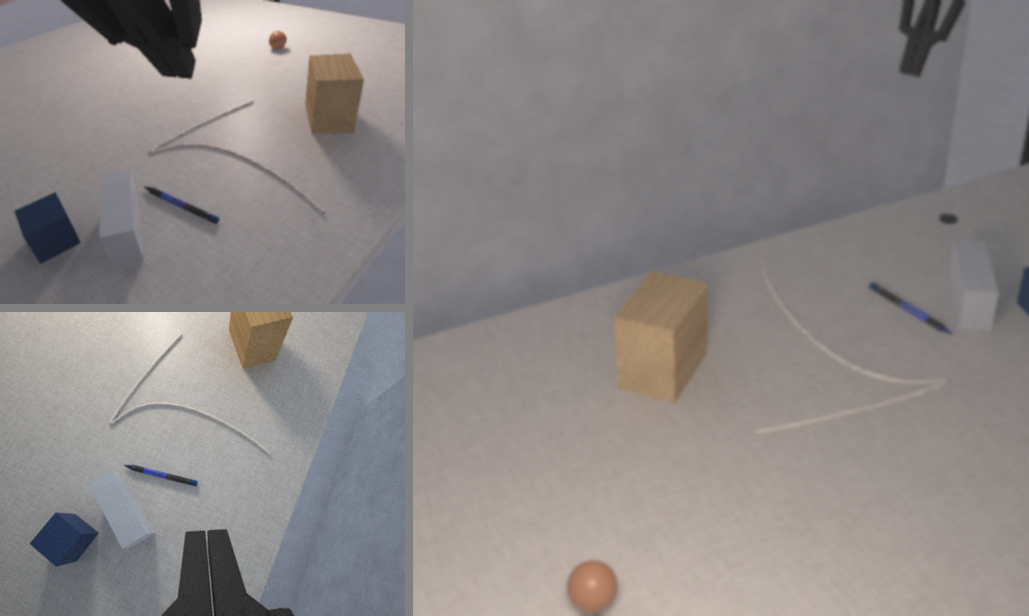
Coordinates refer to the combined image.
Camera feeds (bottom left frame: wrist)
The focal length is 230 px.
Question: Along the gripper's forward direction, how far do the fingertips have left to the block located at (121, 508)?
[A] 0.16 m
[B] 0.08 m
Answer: [A]

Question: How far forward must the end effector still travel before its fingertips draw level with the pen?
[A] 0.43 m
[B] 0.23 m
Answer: [B]

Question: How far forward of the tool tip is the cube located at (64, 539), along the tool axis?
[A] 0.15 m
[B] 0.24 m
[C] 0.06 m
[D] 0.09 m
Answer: [A]

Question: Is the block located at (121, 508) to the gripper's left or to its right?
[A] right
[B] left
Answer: [B]

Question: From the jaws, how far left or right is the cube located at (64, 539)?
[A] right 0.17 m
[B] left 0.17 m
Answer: [B]

